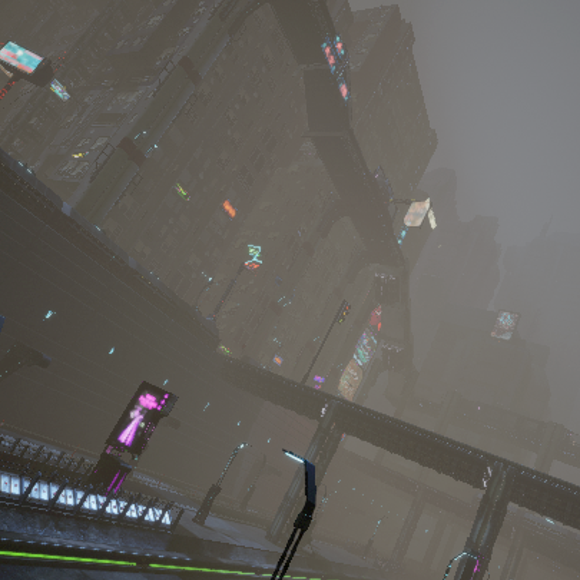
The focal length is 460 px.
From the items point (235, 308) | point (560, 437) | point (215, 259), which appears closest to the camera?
point (215, 259)

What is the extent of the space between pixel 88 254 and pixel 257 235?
124 feet

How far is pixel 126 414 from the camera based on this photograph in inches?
885

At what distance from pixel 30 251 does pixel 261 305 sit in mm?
35265

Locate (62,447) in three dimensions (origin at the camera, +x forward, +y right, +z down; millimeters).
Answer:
(30677, -15300, 10754)

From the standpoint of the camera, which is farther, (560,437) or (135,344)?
(560,437)

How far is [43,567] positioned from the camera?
48.7 ft

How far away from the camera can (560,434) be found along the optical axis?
6661 centimetres

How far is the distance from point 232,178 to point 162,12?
55.8ft

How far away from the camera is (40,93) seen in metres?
53.4

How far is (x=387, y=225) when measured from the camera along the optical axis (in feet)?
202

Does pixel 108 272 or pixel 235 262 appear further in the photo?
pixel 235 262

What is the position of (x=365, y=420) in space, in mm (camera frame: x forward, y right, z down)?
(34456, 5962, 10257)

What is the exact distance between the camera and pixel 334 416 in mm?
36332

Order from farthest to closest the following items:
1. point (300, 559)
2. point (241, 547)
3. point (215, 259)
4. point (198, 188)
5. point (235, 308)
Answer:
point (235, 308) → point (215, 259) → point (198, 188) → point (300, 559) → point (241, 547)

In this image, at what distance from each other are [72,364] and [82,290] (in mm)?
5292

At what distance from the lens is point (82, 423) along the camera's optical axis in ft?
111

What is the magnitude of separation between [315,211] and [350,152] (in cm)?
1672

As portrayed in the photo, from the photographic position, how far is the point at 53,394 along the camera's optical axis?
1250 inches

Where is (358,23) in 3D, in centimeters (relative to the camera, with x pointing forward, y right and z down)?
(8056, 1154, -4276)

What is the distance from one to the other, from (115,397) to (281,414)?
22.7 m

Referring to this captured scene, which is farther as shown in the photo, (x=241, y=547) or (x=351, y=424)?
(x=351, y=424)

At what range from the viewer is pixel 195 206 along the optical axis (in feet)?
174
